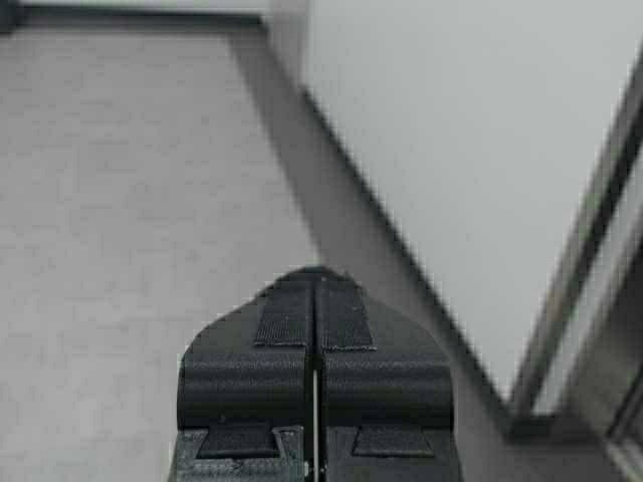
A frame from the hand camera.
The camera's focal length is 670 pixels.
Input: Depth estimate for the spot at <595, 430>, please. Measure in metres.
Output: 1.425
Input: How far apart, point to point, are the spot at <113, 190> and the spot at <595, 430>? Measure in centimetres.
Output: 150.1
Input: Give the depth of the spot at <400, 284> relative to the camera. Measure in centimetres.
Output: 182.0
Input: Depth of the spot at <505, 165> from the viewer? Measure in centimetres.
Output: 139.0
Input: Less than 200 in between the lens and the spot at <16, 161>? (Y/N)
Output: Y
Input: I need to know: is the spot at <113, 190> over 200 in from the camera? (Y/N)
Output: N
